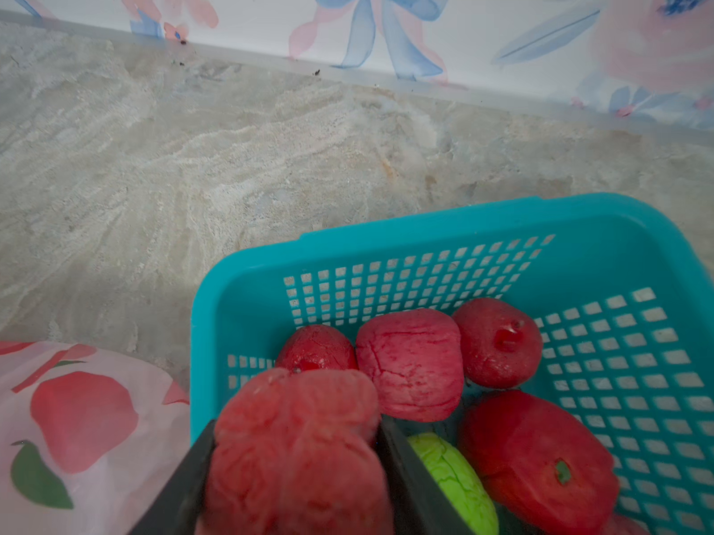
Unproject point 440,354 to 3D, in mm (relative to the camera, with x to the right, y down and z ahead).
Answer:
(51, 52, 203)

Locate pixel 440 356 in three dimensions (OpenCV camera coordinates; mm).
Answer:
(51, 53, 203)

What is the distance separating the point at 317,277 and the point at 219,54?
35.4cm

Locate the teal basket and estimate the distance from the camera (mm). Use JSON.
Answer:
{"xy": [409, 226], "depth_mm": 184}

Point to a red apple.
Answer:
(293,406)

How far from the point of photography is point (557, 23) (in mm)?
314

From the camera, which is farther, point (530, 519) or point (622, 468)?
point (622, 468)

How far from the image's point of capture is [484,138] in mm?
353

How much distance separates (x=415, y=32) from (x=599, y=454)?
1.205ft

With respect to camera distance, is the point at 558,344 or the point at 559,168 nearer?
the point at 558,344

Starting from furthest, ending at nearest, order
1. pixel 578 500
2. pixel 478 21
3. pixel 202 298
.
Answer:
pixel 478 21 > pixel 578 500 > pixel 202 298

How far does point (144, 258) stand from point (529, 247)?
31.8 cm

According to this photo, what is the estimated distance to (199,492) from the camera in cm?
5.9

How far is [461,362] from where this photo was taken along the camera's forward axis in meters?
0.210

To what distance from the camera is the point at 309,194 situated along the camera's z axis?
12.02 inches

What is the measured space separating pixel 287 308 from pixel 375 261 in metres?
0.069

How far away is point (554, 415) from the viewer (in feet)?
0.651

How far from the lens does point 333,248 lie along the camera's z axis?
0.175m

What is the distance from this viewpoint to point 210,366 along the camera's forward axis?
146 millimetres
